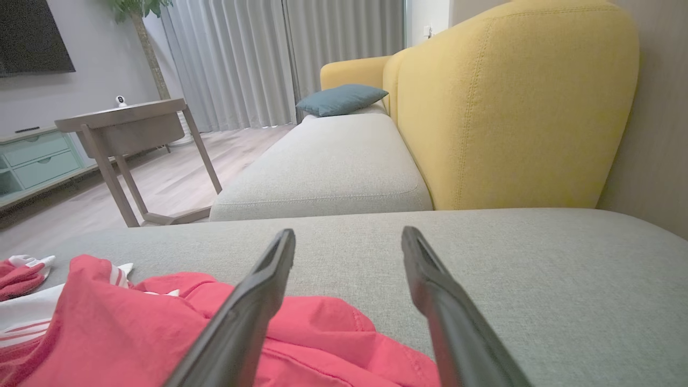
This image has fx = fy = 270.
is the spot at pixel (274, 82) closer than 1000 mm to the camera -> No.
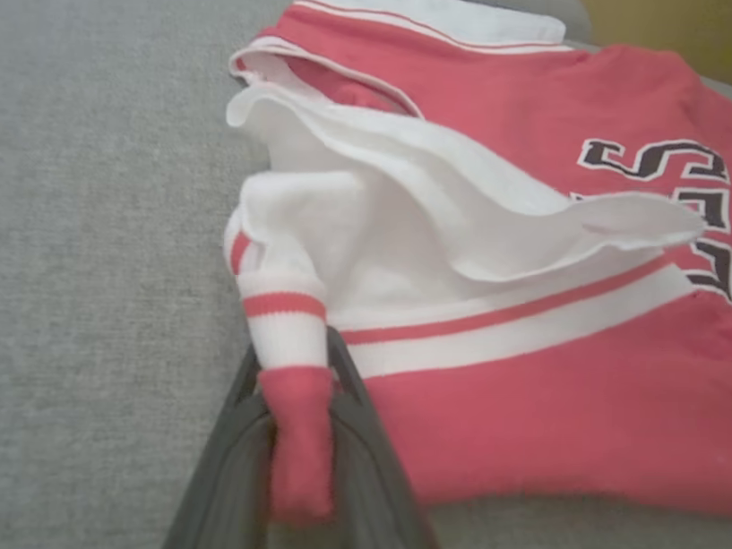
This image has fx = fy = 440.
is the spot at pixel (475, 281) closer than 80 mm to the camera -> No.
